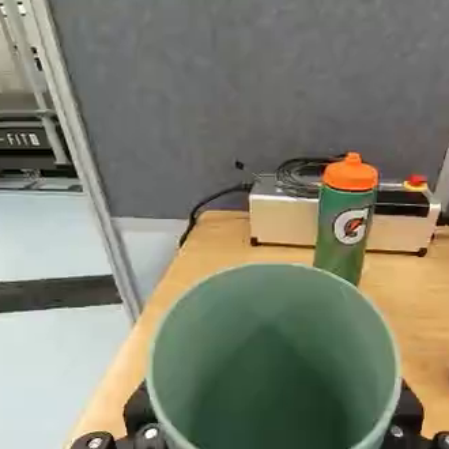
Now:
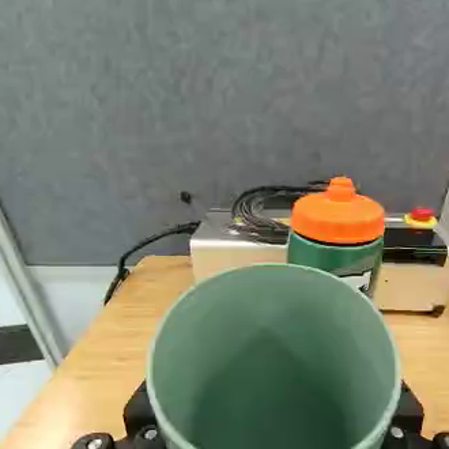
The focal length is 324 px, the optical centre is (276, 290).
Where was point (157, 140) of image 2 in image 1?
[218, 121]
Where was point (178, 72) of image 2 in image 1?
[239, 69]
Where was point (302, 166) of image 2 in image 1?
[328, 142]
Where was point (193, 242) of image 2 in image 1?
[252, 196]
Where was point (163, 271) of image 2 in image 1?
[224, 220]
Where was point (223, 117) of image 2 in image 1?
[270, 104]
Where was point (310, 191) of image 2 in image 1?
[334, 162]
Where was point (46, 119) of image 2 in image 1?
[138, 103]
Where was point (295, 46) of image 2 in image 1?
[328, 50]
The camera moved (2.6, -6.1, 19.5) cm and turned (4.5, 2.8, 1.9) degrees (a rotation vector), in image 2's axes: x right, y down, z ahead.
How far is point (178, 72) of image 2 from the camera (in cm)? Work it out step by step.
In image 1: (239, 69)
Lens distortion: small
Corrected for the turn = (239, 69) rotated by (-4.5, -2.8, -1.9) degrees = (218, 105)
Parallax in x = 218 - 178 = 40 px
Pixels from centre = 218 - 276 = -58 px
Depth = (focal length · move right - pixels from centre · move ahead) / parallax = (324 · 2.6 - (-58) · 19.5) / 40 = (842.4 - (-1131)) / 40 = 1973.4 / 40 = 49.3 cm
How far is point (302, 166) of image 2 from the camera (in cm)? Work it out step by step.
In image 1: (328, 142)
Lens distortion: small
Corrected for the turn = (328, 142) rotated by (-4.5, -2.8, -1.9) degrees = (306, 171)
Parallax in y = 171 - 166 = 5 px, too small to triangulate
Estimated depth ≈ 56.8 cm
